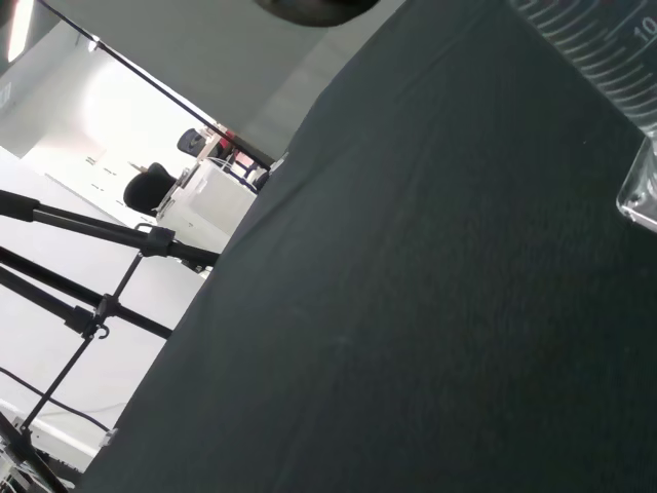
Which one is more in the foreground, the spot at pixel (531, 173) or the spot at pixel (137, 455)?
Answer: the spot at pixel (531, 173)
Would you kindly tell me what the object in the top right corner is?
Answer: It is a clear, see-through container with measurement markings, like a graduated cylinder.
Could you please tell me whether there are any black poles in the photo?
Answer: Yes, there are.
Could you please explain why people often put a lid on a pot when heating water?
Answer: A lid keeps heat and steam in, so the water boils sooner.
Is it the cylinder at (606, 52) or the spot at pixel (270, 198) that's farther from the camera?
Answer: the spot at pixel (270, 198)
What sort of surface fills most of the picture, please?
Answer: A dark, cloth-like surface
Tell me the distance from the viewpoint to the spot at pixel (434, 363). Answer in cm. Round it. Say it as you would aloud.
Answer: twenty-one centimetres
